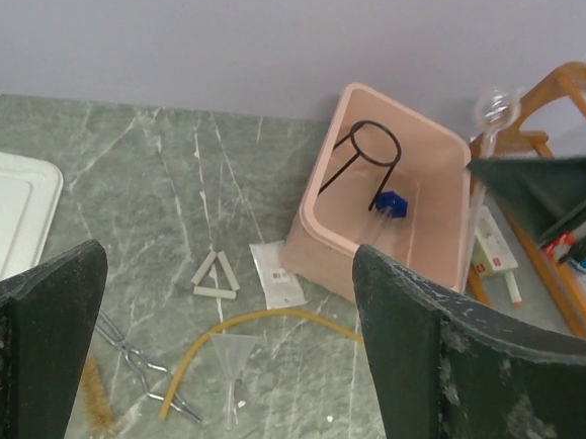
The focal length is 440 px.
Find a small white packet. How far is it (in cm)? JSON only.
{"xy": [283, 292], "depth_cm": 59.3}
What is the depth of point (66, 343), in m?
0.115
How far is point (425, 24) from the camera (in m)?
0.657
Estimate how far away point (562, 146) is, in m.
0.801
